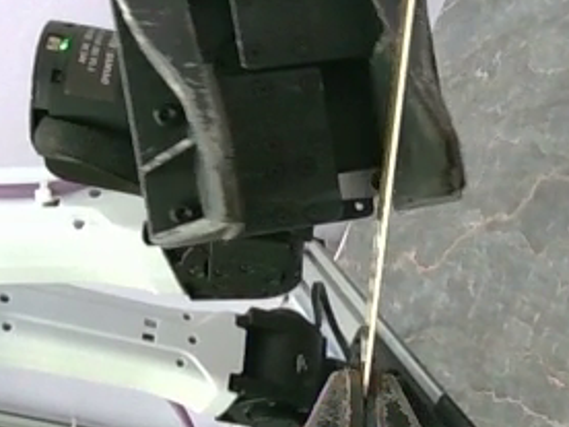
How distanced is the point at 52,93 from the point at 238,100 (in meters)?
0.110

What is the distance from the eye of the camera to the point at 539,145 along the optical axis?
0.573 metres

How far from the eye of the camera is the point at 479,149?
0.646 metres

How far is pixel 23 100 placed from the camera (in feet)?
2.637

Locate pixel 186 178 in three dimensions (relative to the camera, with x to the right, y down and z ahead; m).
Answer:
(-0.028, -0.010, 0.246)

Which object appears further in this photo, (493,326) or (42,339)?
(493,326)

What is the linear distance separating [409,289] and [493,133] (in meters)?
0.149

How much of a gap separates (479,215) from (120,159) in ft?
1.121

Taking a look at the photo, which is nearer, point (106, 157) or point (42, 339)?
point (106, 157)

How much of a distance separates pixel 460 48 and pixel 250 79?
1.700 ft

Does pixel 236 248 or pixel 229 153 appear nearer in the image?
pixel 229 153

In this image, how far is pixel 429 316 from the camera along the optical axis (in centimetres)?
63.5

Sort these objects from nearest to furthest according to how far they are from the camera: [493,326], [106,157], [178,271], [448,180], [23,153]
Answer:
[448,180] < [106,157] < [178,271] < [493,326] < [23,153]

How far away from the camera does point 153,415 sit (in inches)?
35.97

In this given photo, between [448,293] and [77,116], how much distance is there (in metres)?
0.367

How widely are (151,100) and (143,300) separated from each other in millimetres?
324

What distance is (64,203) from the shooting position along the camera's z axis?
0.413 m

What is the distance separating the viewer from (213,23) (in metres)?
0.254

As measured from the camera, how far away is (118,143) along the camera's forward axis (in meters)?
0.347

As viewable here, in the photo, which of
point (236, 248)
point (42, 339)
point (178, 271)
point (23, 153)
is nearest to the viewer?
point (236, 248)

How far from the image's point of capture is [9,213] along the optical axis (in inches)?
16.49

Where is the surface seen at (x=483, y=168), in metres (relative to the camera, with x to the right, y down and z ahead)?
(0.158, -0.036, 0.633)

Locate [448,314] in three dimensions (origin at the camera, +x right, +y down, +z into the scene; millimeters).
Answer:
(127, 78, 611)
